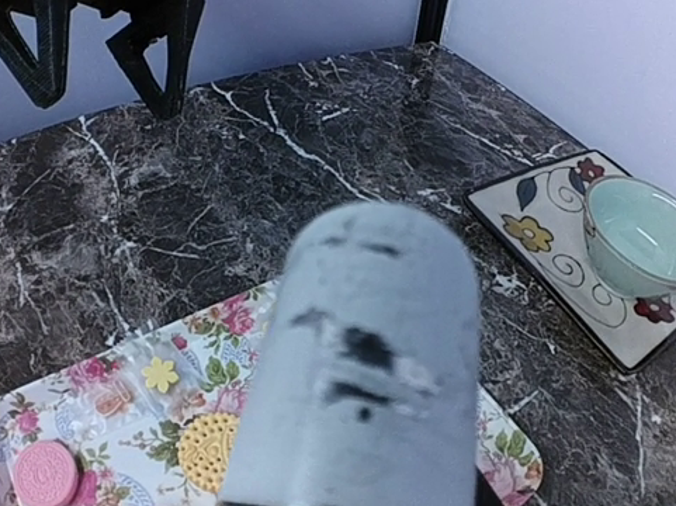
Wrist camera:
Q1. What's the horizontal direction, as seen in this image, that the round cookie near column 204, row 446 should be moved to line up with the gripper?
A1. right

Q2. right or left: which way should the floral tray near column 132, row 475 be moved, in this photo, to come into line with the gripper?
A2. right

